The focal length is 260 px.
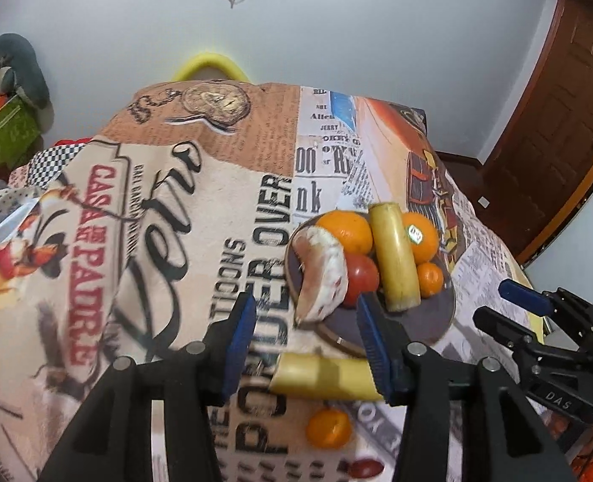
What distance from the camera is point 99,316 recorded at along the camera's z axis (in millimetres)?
182

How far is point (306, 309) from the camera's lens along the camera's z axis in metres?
0.20

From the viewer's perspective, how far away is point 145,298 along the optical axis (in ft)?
0.67

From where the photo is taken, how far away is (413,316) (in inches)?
9.60

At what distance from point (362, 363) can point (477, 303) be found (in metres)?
0.19

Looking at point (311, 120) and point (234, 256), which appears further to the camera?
point (311, 120)

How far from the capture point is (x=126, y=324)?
18.1 cm

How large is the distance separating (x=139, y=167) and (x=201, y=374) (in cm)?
31.5

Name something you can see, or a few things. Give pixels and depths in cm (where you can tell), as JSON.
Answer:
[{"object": "printed tablecloth", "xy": [189, 222], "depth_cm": 27.1}, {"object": "peeled pomelo segment", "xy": [322, 275], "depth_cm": 19.5}, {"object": "small dark red fruit", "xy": [364, 468]}, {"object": "loose mandarin", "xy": [328, 427], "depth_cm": 15.2}]

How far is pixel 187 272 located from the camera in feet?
0.78

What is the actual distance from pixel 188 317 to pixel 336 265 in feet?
0.44

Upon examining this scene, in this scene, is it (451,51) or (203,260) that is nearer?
(203,260)

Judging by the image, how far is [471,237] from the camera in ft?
1.10

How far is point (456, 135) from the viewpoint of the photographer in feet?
5.10

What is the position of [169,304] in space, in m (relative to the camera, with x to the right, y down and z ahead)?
(-0.115, 0.058, 0.211)

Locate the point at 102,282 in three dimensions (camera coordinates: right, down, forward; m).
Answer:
(-0.186, 0.041, 0.197)

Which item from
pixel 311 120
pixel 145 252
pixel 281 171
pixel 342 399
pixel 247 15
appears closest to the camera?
pixel 342 399

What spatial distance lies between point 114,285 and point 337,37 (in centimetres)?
127.1
